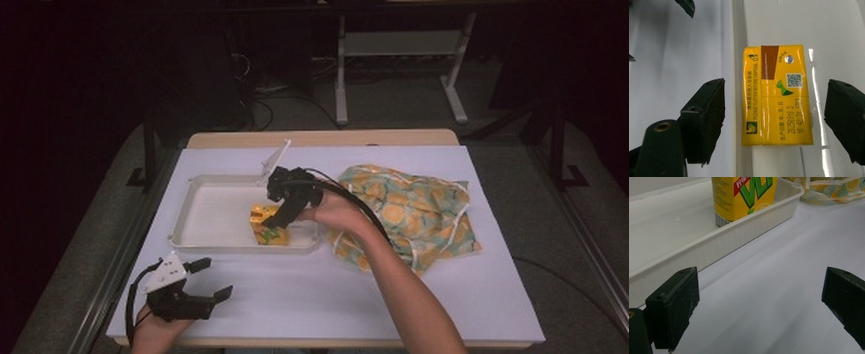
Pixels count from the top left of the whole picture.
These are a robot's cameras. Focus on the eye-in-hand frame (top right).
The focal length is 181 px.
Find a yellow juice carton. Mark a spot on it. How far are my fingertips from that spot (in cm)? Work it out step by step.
Where the fingertips would meet: at (772, 88), depth ≈ 11.2 cm
Yellow juice carton: at (776, 97), depth ≈ 10.9 cm
Forward = object depth - fingertip depth = 10.9 - 11.2 = -0.3 cm
Right of the fingertips ≈ 0.3 cm
Down from the fingertips ≈ 0.5 cm
Total distance = √(forward² + right² + down²) = √((-0.3)² + 0.3² + 0.5²) = 0.7 cm
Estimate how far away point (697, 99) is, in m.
0.08
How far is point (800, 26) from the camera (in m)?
0.26
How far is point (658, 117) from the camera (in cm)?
21.3
